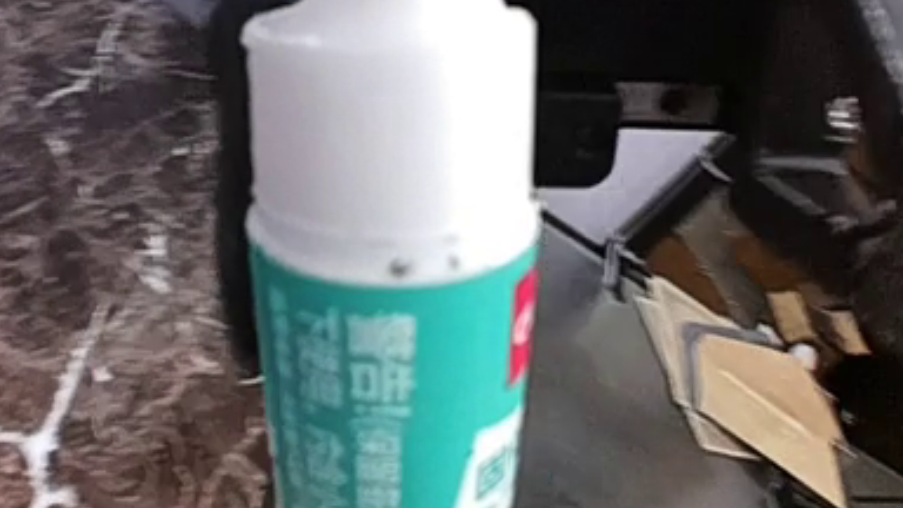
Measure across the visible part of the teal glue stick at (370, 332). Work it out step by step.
Real size ≈ 2.1 cm
Edge pixels: (260, 335), (530, 328)
Size in the image = √((530 − 260)² + (335 − 328)²) = 270 px
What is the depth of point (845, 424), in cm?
294.4
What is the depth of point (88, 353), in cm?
38.9
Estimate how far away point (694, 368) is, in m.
0.75
